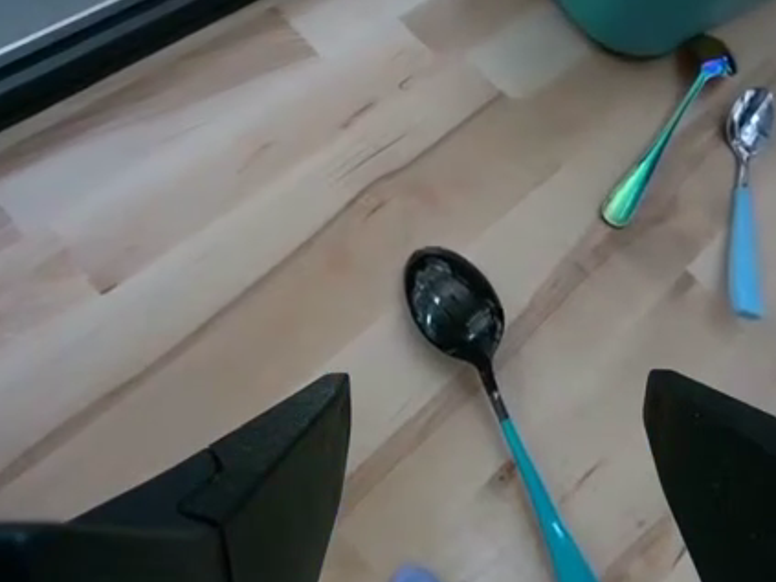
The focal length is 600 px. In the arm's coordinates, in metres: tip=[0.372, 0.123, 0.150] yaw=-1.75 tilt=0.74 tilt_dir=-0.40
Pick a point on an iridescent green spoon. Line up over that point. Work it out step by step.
Iridescent green spoon: pixel (661, 140)
Going straight down, the gripper lands at: (396, 467)
Offset right in the image ≈ 0.147 m
Offset up in the image ≈ 0.182 m
Image right, in the arm's axes = (cos(yaw), sin(yaw)) = (cos(-1.75), sin(-1.75)) = (-0.178, -0.984)
Image up, in the arm's axes = (-sin(yaw), cos(yaw)) = (0.984, -0.178)
Move = offset right × image right + offset up × image up = 0.147 × (-0.178, -0.984) + 0.182 × (0.984, -0.178) = (0.153, -0.177) m
New position = tip + move = (0.372, 0.123) + (0.153, -0.177) = (0.525, -0.054) m
Distance to move = √(0.153² + (-0.177)²) = 0.234 m
Lined up to begin with (within 0.02 m)? 0.234 ≥ 0.02, so no
